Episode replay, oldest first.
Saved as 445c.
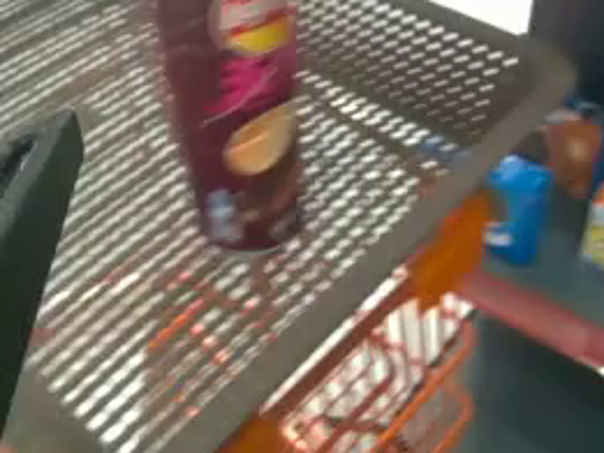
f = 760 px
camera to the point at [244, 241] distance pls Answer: 43.8 cm
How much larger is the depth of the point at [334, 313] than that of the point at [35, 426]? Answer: 5.0 cm
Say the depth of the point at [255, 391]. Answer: 30.7 cm
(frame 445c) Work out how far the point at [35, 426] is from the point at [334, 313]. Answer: 13.0 cm
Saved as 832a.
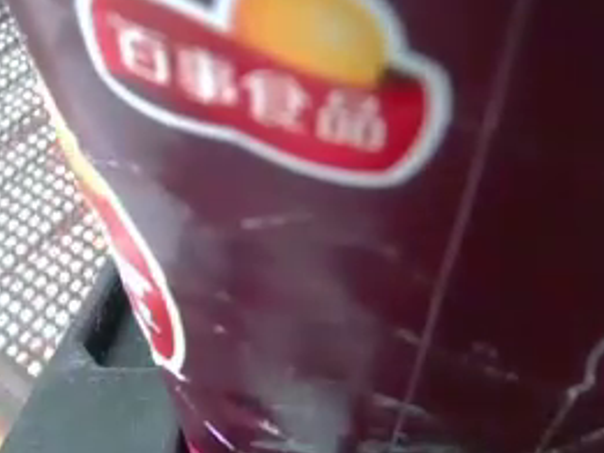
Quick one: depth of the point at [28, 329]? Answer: 50.8 cm
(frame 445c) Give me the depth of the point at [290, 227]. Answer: 44.3 cm
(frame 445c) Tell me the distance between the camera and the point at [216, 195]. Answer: 40.9 cm
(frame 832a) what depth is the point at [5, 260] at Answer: 54.7 cm
